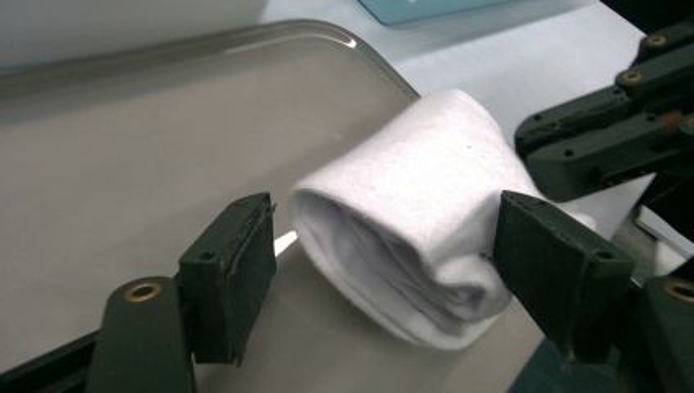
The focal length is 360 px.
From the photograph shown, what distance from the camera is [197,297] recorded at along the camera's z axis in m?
0.064

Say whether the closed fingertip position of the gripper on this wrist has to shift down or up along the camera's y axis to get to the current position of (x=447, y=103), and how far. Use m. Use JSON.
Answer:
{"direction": "up", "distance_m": 0.037}

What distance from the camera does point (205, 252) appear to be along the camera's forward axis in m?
0.066

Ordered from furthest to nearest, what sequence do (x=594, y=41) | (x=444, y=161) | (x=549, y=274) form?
1. (x=594, y=41)
2. (x=444, y=161)
3. (x=549, y=274)

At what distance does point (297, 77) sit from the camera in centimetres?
16.8

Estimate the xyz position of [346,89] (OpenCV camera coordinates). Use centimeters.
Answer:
(-0.1, -5.3, 17.5)

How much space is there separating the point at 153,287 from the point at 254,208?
0.094ft

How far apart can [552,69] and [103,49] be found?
0.282 metres

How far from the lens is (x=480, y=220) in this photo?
89 millimetres

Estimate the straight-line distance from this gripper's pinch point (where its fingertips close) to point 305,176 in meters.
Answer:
0.041

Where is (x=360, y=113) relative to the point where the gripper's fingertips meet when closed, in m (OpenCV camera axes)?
(-0.003, -0.047, 0.056)

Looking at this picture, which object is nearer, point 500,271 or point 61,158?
point 500,271

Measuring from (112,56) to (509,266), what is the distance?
15.9cm

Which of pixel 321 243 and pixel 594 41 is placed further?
pixel 594 41

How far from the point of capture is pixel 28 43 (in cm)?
11.9

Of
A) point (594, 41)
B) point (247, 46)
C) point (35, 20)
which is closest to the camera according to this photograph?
point (35, 20)

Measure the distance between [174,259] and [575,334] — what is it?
0.344ft

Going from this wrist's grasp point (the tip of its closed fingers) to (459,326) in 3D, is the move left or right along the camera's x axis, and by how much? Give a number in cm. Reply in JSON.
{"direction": "right", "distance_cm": 2.0}

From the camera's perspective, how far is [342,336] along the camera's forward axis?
0.113 meters

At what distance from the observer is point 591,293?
0.206 ft

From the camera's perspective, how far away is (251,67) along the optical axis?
162mm

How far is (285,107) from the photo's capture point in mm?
156

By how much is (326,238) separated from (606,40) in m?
0.381

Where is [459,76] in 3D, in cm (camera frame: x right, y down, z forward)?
(6.9, -7.4, 21.9)

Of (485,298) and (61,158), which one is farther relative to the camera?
(61,158)

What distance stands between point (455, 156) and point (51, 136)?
12.8cm

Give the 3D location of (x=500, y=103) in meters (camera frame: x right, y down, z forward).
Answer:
(0.093, -0.057, 0.217)
